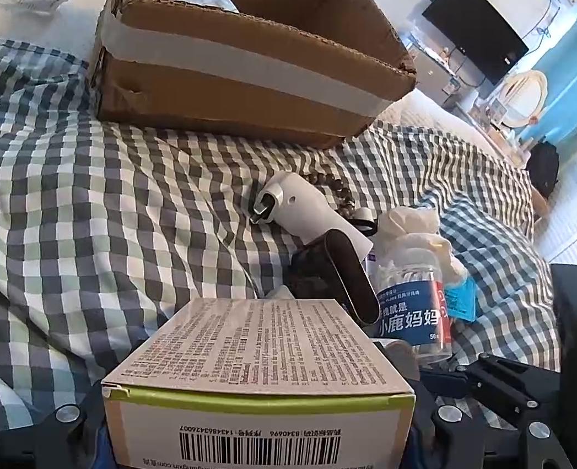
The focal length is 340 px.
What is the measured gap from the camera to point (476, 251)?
13.56 inches

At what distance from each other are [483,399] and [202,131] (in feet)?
1.003

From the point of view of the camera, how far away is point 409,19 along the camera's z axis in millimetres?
1766

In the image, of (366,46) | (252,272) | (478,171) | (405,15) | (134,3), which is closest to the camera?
(134,3)

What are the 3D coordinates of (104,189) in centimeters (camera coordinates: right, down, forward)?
(-9.7, -2.6, 16.1)

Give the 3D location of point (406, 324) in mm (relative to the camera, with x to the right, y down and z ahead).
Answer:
(88, 65, 232)

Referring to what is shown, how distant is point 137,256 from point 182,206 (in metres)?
0.055

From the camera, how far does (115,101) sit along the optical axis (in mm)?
215

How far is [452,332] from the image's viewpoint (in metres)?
0.291

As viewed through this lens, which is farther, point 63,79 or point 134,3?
point 63,79

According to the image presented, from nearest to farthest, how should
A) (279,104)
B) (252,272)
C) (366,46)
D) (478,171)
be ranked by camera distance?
(252,272), (279,104), (366,46), (478,171)

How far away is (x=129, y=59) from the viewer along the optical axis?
7.30 inches

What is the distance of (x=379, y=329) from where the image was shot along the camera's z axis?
254 millimetres

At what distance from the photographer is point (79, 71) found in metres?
0.258

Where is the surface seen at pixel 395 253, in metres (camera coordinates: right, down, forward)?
(0.090, 0.015, 0.277)

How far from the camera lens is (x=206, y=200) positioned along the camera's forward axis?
0.244m

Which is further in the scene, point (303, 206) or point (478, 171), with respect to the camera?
point (478, 171)

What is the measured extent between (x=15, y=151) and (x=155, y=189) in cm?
9.3

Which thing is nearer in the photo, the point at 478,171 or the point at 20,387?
the point at 20,387

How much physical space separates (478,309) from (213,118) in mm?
312

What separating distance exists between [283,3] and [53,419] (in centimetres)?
48.7

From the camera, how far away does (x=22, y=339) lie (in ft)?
0.336

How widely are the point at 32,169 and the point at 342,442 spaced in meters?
0.188
